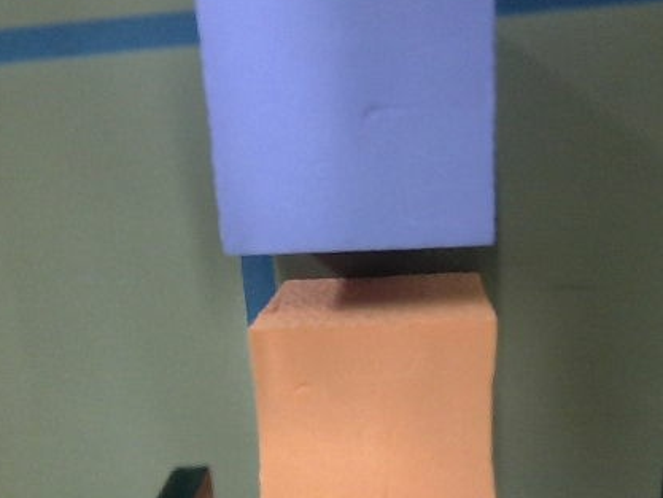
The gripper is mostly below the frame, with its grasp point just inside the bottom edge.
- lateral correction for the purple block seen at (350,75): left
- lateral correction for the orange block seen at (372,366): left
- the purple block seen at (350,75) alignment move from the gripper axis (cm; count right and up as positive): [-1.9, 8.5]
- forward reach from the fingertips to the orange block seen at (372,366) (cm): 1.8
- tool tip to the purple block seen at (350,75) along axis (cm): 1.2
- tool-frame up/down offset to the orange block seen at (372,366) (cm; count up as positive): 2.1
